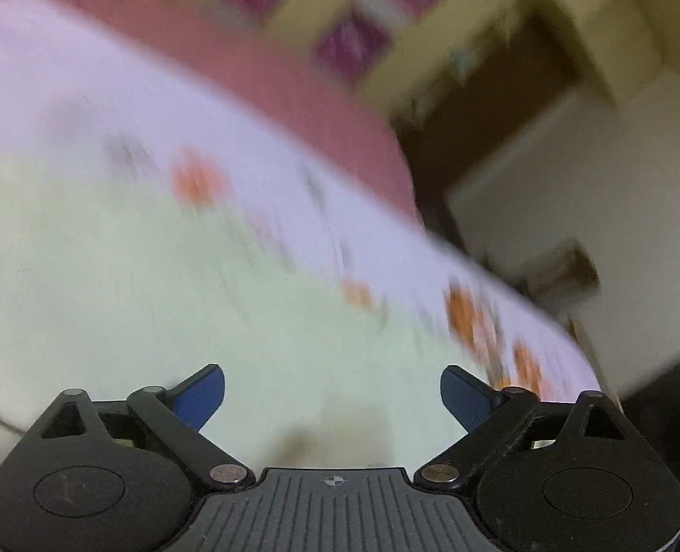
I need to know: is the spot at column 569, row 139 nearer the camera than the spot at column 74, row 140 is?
No.
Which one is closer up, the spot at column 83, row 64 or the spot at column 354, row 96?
The spot at column 83, row 64.
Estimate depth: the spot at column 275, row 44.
Roughly 196.1 cm.
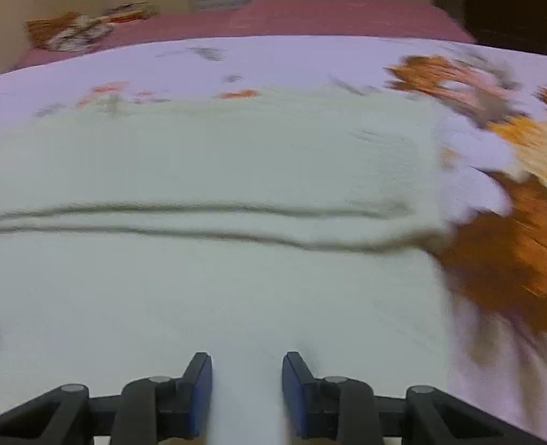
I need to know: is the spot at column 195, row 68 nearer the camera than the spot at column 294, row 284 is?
No.
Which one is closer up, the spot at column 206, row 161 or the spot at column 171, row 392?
The spot at column 171, row 392.
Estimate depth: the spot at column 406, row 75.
Roughly 36.1 cm.
